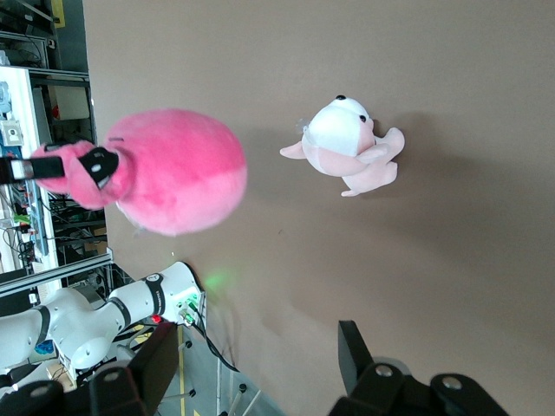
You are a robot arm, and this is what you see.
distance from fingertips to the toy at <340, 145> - 34.3 centimeters
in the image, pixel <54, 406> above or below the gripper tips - below
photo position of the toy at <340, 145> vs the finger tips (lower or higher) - higher
